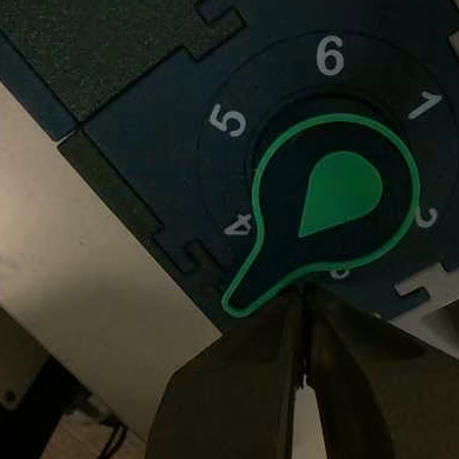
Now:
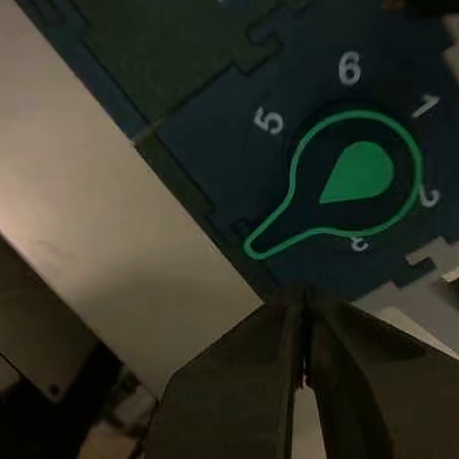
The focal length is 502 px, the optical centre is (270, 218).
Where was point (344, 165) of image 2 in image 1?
[320, 181]
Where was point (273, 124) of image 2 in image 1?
[233, 124]
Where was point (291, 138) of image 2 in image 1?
[255, 142]
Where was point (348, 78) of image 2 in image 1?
[329, 67]
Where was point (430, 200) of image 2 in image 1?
[426, 220]
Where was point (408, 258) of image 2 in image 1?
[399, 287]
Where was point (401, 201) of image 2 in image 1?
[393, 228]
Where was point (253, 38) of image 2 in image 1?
[206, 13]
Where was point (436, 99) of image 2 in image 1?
[437, 98]
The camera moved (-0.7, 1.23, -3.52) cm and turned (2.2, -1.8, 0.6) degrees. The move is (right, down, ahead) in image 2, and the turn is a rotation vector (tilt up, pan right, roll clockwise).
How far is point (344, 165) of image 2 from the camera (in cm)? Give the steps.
Match in image 1: (320, 181)
Lens distortion: small
Without the rotation = (320, 181) rotated by (-2.2, 1.8, -0.6) degrees = (336, 200)
Parallax in y = 200 - 165 = 35 px
Pixels from centre = 200 - 218 = -18 px
Depth = (focal length * move down - pixels from centre * move ahead) / parallax = (502 * 1.23 - (-18) * (-3.52)) / 35 = (617.46 - 63.36) / 35 = 554.1 / 35 = 15.8 cm
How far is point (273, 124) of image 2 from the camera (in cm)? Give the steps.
Match in image 1: (233, 124)
Lens distortion: small
Without the rotation = (233, 124) rotated by (-2.2, 1.8, -0.6) degrees = (248, 144)
Parallax in x = 248 - 273 = -25 px
Pixels from centre = 248 - 270 = -22 px
Depth = (focal length * move right - pixels from centre * move ahead) / parallax = (502 * (-0.7) - (-22) * (-3.52)) / (-25) = (-351.4 - 77.44) / (-25) = -428.84 / (-25) = 17.2 cm
